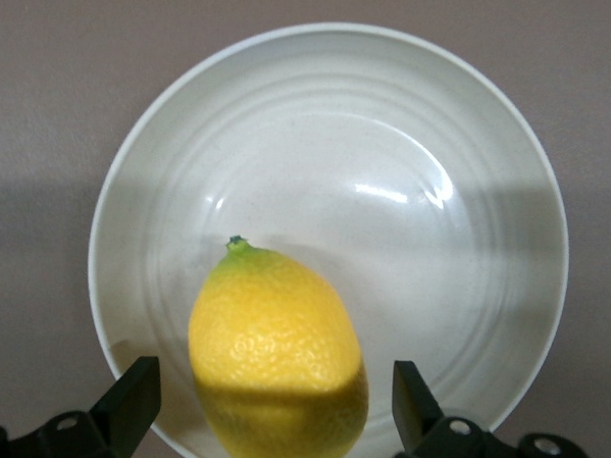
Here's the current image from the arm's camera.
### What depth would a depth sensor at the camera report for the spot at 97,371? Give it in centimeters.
That's 18.0 cm.

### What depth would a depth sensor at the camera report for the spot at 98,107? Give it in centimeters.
That's 16.9 cm.

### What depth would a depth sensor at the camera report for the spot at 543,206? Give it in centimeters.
That's 17.0 cm.

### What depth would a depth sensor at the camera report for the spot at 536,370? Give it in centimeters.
That's 17.4 cm.

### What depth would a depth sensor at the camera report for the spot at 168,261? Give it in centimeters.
That's 16.7 cm.

